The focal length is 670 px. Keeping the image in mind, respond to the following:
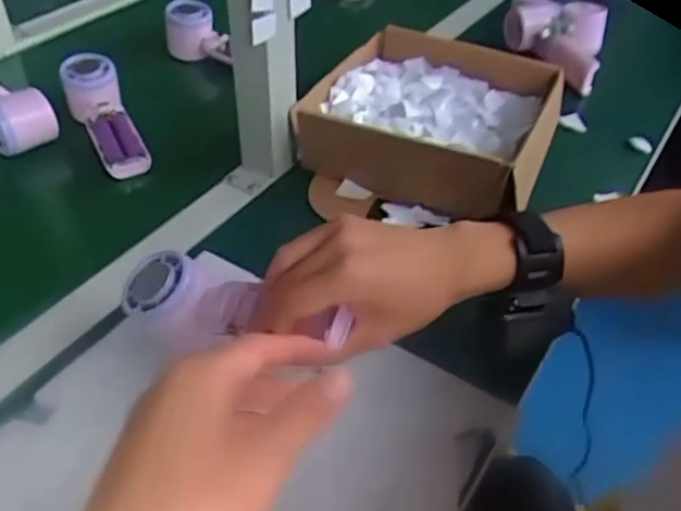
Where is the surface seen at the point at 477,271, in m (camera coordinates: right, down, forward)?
(0.085, 0.010, 0.419)

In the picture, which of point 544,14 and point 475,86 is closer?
point 475,86

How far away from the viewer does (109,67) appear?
0.696 metres

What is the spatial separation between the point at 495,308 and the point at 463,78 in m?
0.388

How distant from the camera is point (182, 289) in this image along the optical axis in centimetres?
44.7

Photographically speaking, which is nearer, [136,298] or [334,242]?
[334,242]

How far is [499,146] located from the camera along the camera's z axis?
2.172 ft

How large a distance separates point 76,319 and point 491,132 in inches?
17.01

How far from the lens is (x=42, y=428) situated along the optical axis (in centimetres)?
43.4

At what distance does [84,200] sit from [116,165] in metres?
0.146

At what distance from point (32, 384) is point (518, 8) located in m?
0.828

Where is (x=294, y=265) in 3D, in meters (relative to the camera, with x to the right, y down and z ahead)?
(-0.028, 0.006, 0.410)

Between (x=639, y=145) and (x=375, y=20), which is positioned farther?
(x=375, y=20)

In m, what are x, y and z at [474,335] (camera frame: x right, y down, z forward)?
(0.089, 0.053, 0.441)

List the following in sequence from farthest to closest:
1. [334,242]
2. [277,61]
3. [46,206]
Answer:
[277,61], [46,206], [334,242]

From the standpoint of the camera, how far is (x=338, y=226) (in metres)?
0.404

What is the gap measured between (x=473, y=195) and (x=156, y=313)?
0.990 feet

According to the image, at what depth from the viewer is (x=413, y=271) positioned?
40.4 cm

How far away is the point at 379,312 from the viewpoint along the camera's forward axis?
39.9 centimetres

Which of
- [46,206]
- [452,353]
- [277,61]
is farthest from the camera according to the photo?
[277,61]

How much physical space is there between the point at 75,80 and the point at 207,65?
17.6 centimetres

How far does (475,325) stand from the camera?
1.437ft

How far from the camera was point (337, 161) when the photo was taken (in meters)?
0.628
